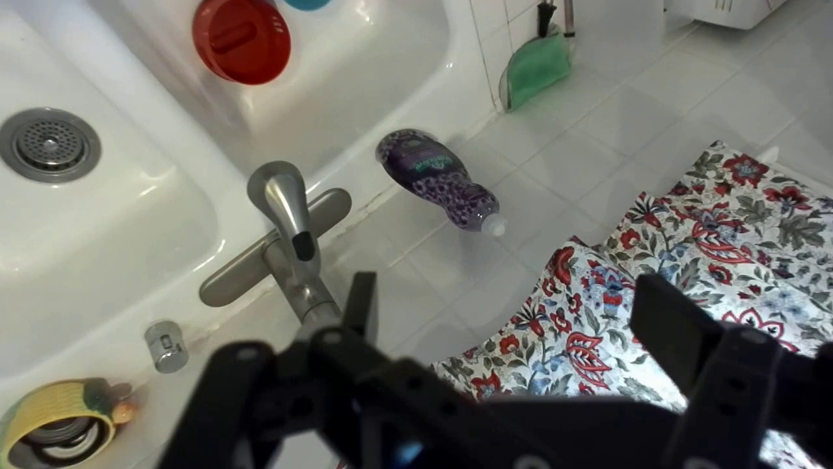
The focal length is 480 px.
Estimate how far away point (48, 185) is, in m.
0.693
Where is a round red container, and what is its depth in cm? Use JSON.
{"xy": [244, 66], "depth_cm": 71.3}
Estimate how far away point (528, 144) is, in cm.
75.3
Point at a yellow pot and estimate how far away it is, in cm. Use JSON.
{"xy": [58, 400], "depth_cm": 61.9}
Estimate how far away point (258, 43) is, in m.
0.712
